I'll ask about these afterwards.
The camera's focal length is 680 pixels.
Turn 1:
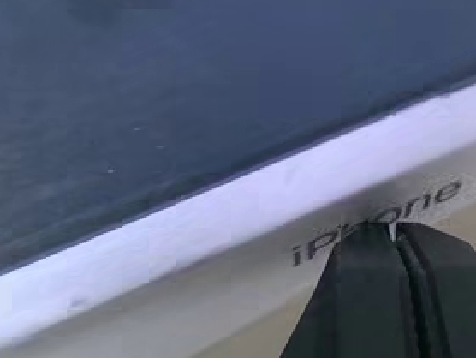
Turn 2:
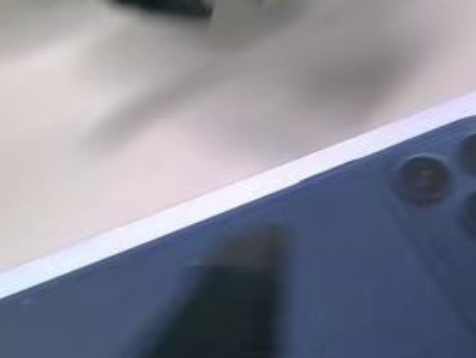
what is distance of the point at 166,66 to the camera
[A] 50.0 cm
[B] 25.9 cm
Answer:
B
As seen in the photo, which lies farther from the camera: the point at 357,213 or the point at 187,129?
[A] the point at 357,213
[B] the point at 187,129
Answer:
B
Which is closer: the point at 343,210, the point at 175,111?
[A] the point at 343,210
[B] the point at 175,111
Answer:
A
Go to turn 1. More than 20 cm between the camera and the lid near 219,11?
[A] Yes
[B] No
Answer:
B
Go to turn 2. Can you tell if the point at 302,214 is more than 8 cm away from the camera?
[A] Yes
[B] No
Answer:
A
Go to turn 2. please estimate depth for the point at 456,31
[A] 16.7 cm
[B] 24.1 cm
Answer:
B
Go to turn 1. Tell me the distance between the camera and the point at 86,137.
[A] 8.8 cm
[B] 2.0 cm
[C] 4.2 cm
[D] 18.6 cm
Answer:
A
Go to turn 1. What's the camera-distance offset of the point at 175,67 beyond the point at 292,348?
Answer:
2.2 cm.
